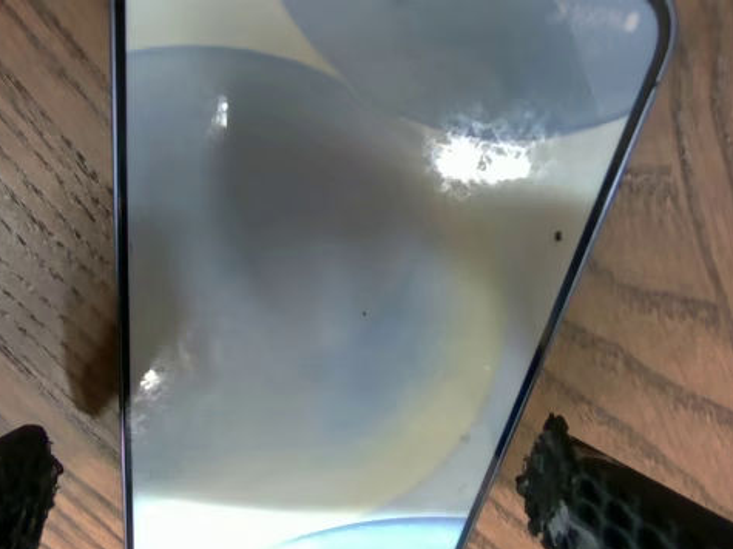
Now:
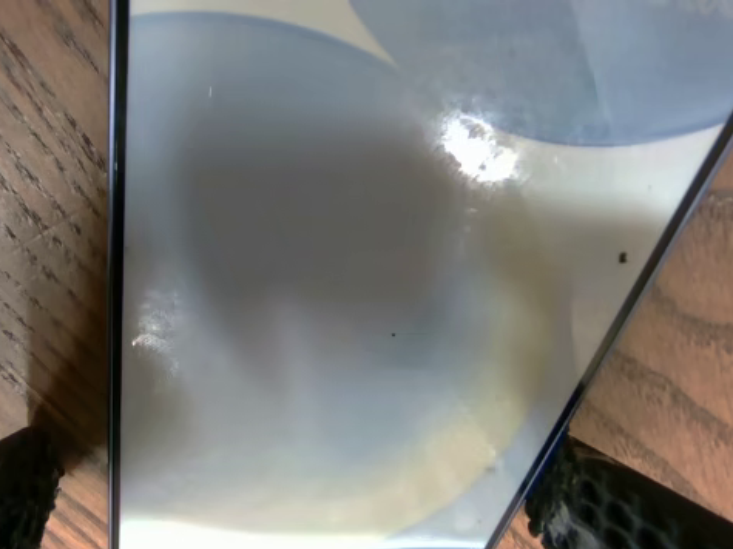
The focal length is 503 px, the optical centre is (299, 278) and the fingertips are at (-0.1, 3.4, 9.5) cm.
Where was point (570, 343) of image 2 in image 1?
[523, 317]
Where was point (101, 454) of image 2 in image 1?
[113, 443]
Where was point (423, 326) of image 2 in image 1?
[392, 306]
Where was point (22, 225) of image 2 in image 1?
[31, 233]
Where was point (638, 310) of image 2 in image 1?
[579, 284]
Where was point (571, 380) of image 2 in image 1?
[528, 351]
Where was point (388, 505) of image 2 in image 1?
[374, 477]
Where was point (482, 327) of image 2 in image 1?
[444, 305]
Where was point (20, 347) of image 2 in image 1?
[34, 342]
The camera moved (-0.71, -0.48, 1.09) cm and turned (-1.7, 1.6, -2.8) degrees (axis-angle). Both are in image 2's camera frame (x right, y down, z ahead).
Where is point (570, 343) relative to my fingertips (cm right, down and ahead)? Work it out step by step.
In image 1: (523, 317)
Lens distortion: small
With the camera's turn undone = (523, 317) rotated by (1.7, -1.6, 2.8) degrees = (504, 312)
Parallax in x = 504 − 570 = -66 px
Pixels from centre = 504 − 299 = 205 px
Depth = (focal length × move right − pixels from centre × move ahead) ÷ parallax = (503 × (-0.71) − 205 × 1.09) ÷ (-66) = (-357.13 − 223.45) ÷ (-66) = -580.58 ÷ (-66) = 8.8 cm
Right of the camera = (x − centre x) × depth ÷ focal length = (570 − 299) × 8.8 ÷ 503 = 4.7 cm
Down from the camera = (y − centre y) × depth ÷ focal length = (343 − 278) × 8.8 ÷ 503 = 1.1 cm
Offset = (right, down, depth) − fingertips = (4.7, 1.1, 8.8) − (-0.1, 3.4, 9.5) = (4.8, -2.3, -0.7) cm
Between the fingers? no
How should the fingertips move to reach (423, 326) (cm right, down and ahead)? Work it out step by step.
In image 1: (392, 306)
Lens distortion: small
With the camera's turn undone = (392, 306) rotated by (1.7, -1.6, 2.8) degrees = (376, 295)
Parallax in x = 376 − 423 = -47 px
Pixels from centre = 376 − 299 = 77 px
Depth = (focal length × move right − pixels from centre × move ahead) ÷ parallax = (503 × (-0.71) − 77 × 1.09) ÷ (-47) = (-357.13 − 83.93) ÷ (-47) = -441.06 ÷ (-47) = 9.4 cm
Right of the camera = (x − centre x) × depth ÷ focal length = (423 − 299) × 9.4 ÷ 503 = 2.3 cm
Down from the camera = (y − centre y) × depth ÷ focal length = (326 − 278) × 9.4 ÷ 503 = 0.9 cm
Offset = (right, down, depth) − fingertips = (2.3, 0.9, 9.4) − (-0.1, 3.4, 9.5) = (2.4, -2.5, -0.1) cm
Between the fingers? no
